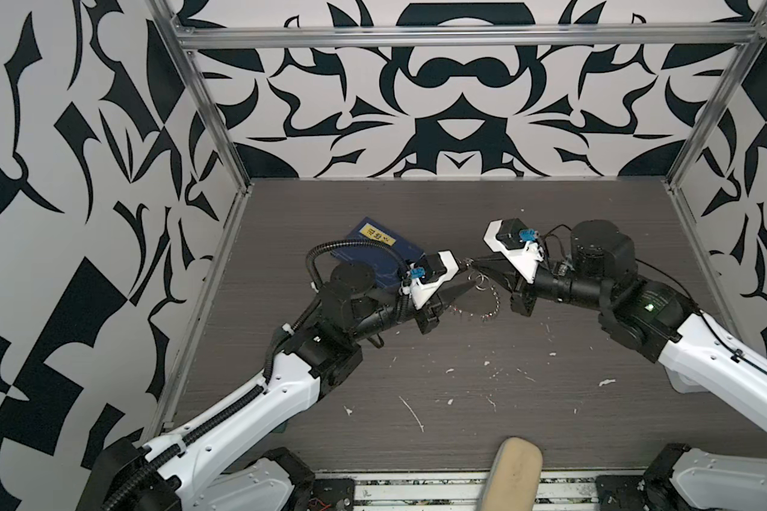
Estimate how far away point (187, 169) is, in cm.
102.8
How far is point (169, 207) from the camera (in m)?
0.955
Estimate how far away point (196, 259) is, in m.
1.060
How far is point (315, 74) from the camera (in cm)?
103.4
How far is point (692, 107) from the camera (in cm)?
110.6
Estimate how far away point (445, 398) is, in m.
0.866
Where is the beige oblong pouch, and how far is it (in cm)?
(516, 466), 75.3 cm
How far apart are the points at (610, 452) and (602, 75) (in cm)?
78.9
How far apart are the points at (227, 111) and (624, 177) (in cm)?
105.0
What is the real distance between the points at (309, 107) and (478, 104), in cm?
41.1
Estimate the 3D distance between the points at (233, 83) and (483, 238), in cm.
77.1
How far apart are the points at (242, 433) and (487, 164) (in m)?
0.928
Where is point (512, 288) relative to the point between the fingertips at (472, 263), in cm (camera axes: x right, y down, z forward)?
5.4, 3.1, -4.1
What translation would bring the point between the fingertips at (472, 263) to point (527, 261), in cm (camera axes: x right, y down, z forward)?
6.9, -0.9, -6.8
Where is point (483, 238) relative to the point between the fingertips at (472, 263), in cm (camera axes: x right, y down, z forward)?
0.8, -4.1, -9.8
